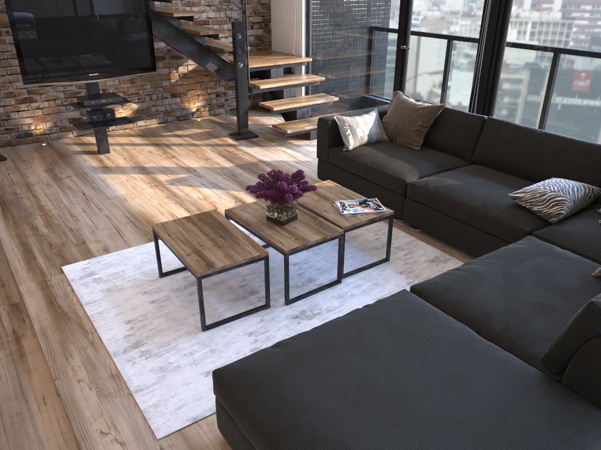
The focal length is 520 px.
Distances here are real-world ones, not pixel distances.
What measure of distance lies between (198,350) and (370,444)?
1.20m

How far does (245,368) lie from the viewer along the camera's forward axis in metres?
1.90

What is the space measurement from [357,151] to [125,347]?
7.88ft

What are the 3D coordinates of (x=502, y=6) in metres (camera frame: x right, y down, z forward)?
(1.58, -1.78, 4.08)

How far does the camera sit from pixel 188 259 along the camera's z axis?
2634 mm

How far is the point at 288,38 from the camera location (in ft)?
21.2

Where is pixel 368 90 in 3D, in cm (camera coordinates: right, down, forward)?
(74, -154, 560)

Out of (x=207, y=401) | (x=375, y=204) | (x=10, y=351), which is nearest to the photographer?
(x=207, y=401)

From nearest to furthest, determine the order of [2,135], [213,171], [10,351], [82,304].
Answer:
1. [10,351]
2. [82,304]
3. [213,171]
4. [2,135]

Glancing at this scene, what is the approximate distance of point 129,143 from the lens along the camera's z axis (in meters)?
5.60

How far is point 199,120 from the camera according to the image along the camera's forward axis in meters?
6.48

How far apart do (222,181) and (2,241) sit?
5.84ft

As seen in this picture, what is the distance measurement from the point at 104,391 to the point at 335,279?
1.42m

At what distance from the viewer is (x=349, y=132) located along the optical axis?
165 inches

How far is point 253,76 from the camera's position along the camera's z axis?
20.7 feet

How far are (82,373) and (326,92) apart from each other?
467 cm

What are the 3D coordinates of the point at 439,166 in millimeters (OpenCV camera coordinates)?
(1042, -503, 3906)

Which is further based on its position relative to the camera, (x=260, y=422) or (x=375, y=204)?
(x=375, y=204)

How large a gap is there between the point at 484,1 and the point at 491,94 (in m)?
0.74

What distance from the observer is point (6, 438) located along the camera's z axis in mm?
2188

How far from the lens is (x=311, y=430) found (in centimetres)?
163

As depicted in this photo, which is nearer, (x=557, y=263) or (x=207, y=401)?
(x=207, y=401)
